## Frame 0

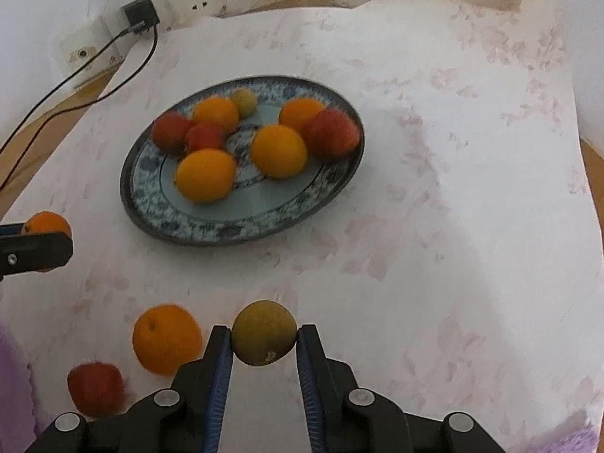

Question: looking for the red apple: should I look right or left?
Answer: Left

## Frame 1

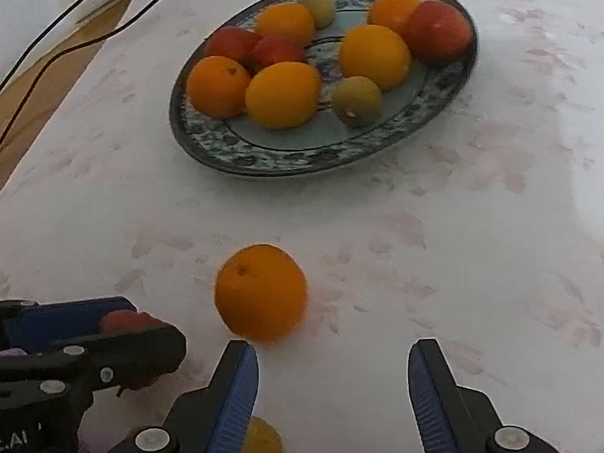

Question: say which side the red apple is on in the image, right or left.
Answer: Right

